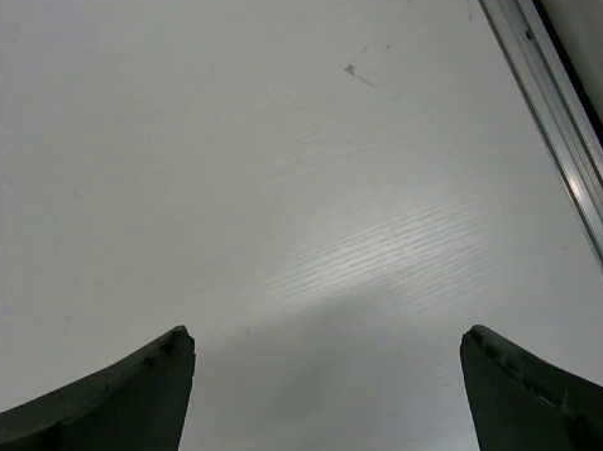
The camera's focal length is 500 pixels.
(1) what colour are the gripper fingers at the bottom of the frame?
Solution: The gripper fingers are black.
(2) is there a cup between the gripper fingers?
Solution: No, nothing there.
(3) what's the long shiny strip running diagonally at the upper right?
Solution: It looks like a metal rail along the edge of the white surface.
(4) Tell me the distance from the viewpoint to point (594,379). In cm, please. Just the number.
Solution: 31.4
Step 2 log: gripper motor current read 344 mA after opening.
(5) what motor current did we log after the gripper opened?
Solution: The logged motor current was 344 mA.
